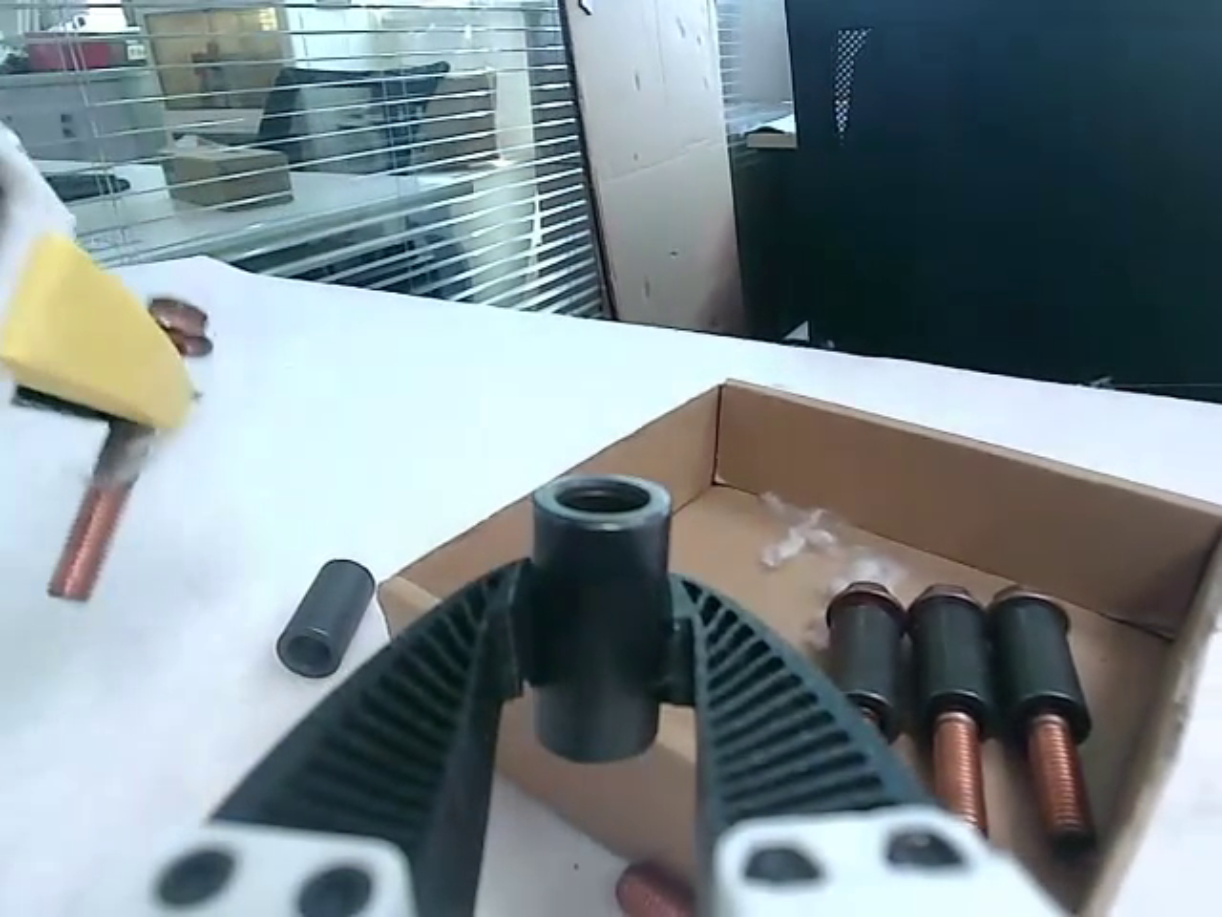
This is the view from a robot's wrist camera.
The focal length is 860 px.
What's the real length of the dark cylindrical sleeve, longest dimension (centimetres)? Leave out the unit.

4.0

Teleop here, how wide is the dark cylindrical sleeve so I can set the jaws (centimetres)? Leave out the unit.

1.8

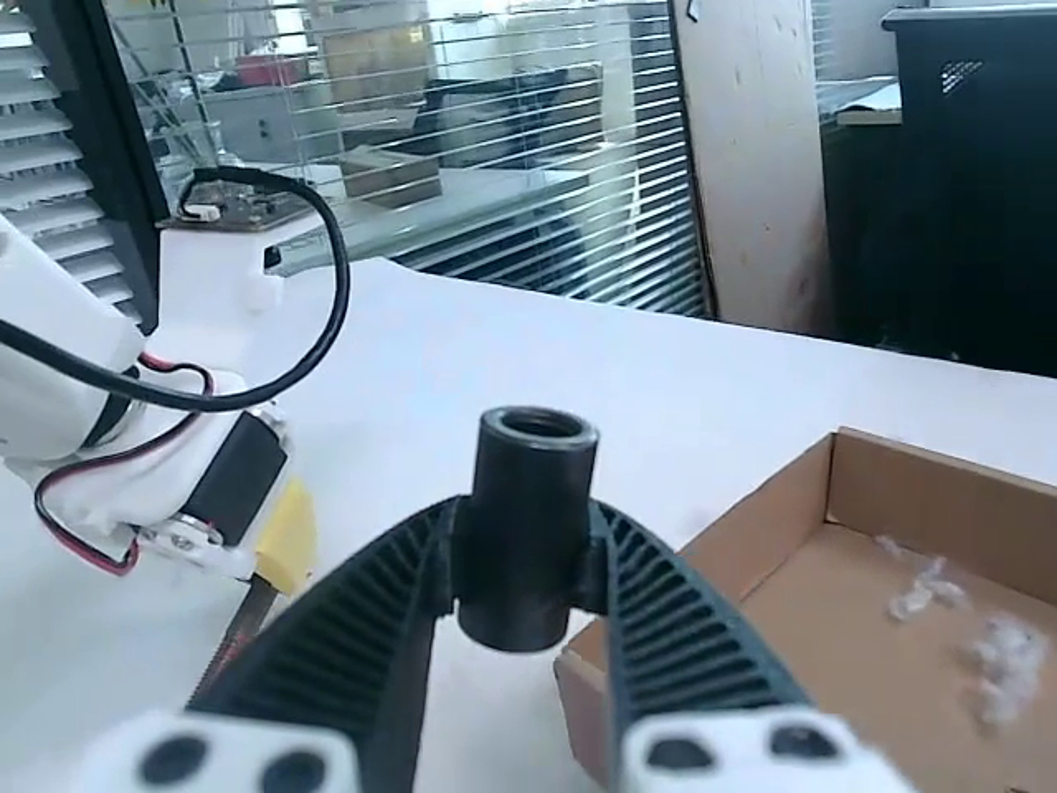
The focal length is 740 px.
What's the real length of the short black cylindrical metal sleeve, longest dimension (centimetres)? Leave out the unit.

3.7

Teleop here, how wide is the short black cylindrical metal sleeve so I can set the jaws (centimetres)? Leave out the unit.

2.1

